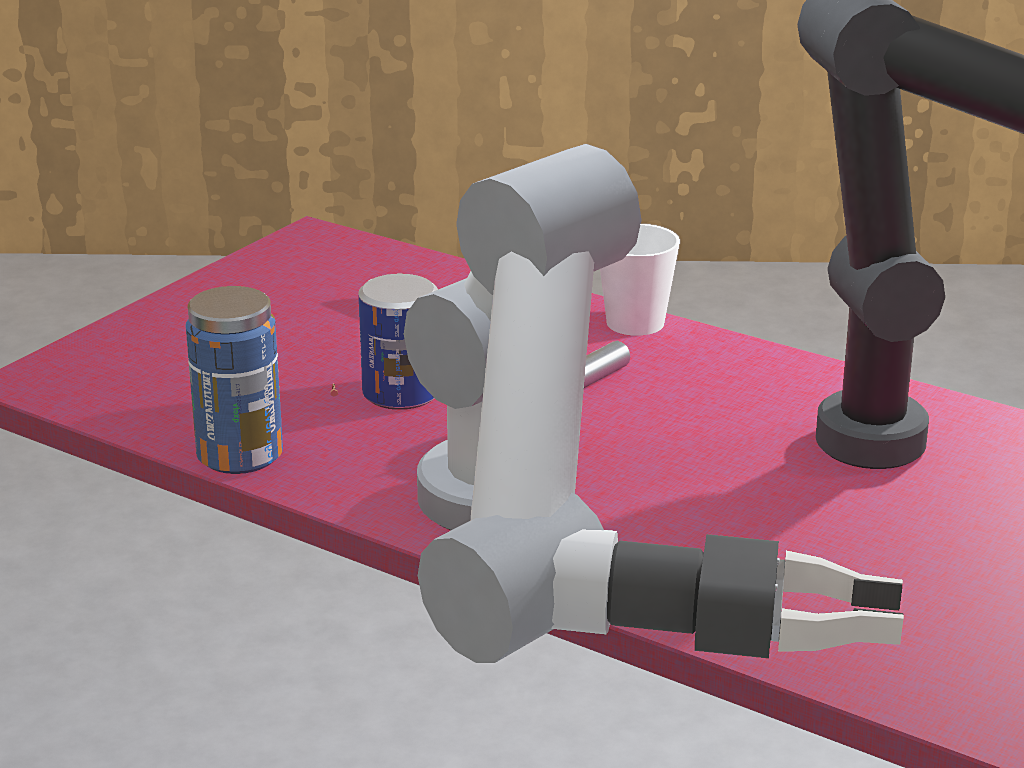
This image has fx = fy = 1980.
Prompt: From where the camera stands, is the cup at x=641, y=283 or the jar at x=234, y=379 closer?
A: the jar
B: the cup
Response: A

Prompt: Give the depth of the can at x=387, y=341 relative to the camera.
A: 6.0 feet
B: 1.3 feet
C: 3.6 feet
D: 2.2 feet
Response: A

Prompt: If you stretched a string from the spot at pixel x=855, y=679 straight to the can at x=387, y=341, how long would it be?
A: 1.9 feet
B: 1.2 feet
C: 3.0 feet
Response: A

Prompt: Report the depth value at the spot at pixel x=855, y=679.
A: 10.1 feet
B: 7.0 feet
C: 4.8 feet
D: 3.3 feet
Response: C

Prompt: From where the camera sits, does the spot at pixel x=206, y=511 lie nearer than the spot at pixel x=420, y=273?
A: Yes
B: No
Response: B

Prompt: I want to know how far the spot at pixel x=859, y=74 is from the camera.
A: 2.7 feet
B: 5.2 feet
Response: B

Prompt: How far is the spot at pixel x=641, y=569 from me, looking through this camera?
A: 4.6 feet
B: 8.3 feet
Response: A

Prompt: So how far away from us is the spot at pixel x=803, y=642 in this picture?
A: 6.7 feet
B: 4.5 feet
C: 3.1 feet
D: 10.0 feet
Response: B

